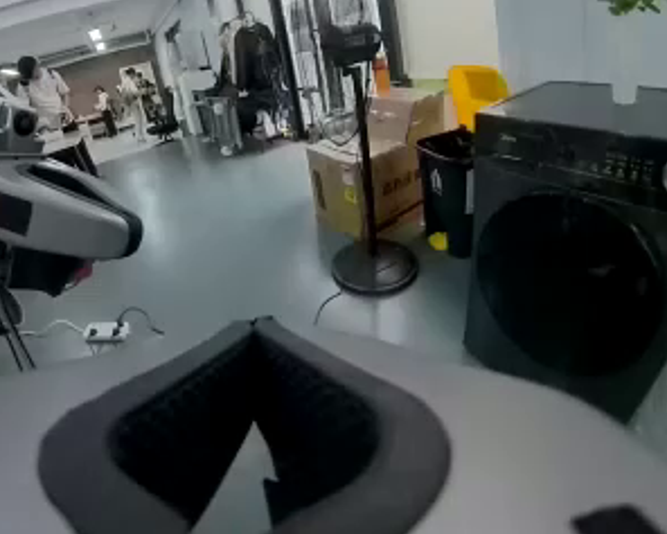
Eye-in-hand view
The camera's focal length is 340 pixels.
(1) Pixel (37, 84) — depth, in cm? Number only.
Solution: 211.0
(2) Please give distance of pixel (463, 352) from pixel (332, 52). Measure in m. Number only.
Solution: 1.175
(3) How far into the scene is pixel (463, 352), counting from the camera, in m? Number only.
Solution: 1.267
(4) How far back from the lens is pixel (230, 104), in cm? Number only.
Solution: 313.1
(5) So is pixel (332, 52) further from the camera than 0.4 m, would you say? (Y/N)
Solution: Y.
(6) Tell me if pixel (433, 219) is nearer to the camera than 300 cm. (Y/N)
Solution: Y.
